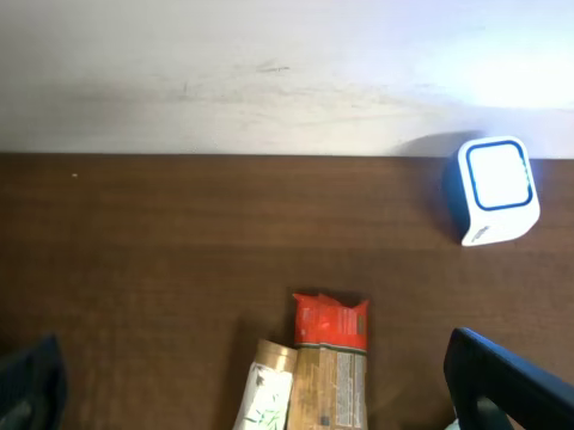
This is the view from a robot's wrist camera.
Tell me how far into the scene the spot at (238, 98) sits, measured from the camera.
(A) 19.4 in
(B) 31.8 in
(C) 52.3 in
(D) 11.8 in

A

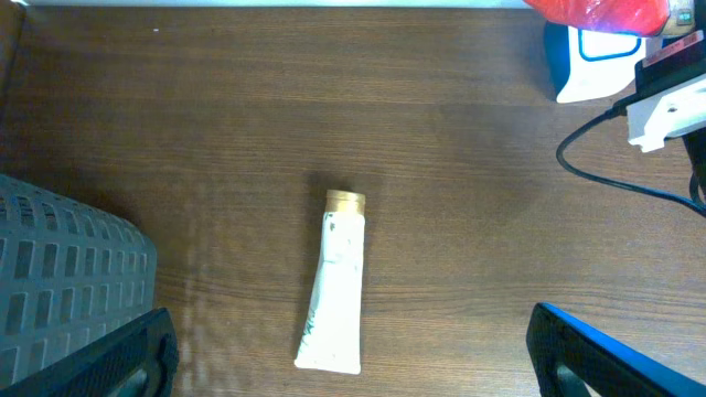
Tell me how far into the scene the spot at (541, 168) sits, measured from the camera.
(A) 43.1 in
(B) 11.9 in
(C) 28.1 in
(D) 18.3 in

D

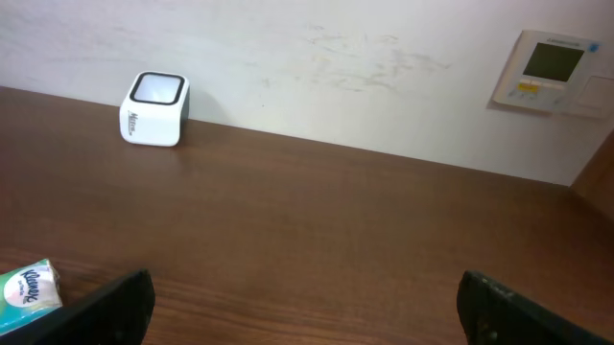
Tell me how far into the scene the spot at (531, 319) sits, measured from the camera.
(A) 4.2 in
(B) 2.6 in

B

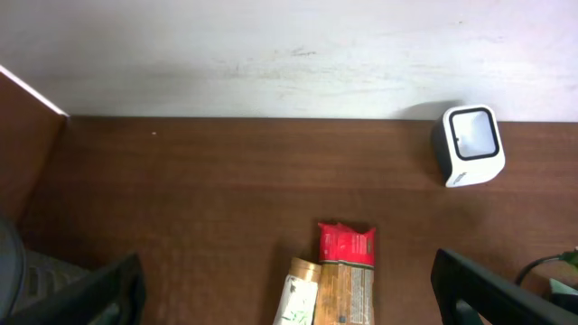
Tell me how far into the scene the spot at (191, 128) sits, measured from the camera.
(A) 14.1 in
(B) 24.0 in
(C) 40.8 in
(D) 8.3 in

B

